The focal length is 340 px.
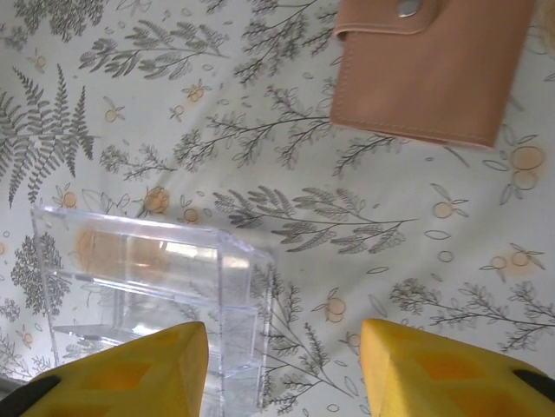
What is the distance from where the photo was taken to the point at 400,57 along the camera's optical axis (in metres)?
0.15

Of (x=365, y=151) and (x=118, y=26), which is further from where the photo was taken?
(x=118, y=26)

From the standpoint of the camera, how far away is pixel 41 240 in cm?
24.5

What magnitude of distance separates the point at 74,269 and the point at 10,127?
0.387 ft

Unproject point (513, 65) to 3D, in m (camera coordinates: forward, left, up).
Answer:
(0.139, -0.097, 0.059)

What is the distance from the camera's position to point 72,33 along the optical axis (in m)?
0.23

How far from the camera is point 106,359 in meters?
0.07

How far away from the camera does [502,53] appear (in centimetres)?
13.7

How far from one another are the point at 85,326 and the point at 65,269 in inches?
1.67

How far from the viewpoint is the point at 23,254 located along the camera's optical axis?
251mm

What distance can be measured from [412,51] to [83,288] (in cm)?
24.8

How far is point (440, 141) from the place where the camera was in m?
0.16

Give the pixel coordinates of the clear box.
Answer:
(147,261)

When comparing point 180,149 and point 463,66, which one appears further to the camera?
point 180,149

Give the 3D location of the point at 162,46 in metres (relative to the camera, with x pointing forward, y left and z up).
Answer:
(0.207, 0.073, 0.100)

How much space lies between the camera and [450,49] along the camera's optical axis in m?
0.14

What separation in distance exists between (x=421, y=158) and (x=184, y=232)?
0.462ft
